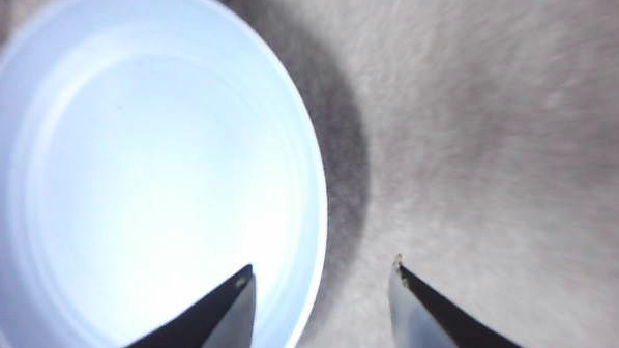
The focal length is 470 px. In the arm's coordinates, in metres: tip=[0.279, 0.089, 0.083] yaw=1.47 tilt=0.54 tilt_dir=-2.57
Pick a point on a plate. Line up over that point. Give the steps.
Plate: at (155, 164)
Where the gripper would land: (389, 265)
Gap right in the picture ≈ -0.118 m
Gap up in the picture ≈ 0.044 m
Picture right, in the arm's axes = (cos(yaw), sin(yaw)) = (cos(1.47), sin(1.47)) = (0.101, 0.995)
Picture up, in the arm's axes = (-sin(yaw), cos(yaw)) = (-0.995, 0.101)
Move = gap right × picture right + gap up × picture up = -0.118 × (0.101, 0.995) + 0.044 × (-0.995, 0.101) = (-0.056, -0.113) m
New position = tip + move = (0.279, 0.089) + (-0.056, -0.113) = (0.223, -0.024) m
Length of the move = √((-0.056)² + (-0.113)²) = 0.126 m
Lined up before the move (within 0.02 m)? 0.126 ≥ 0.02, so no
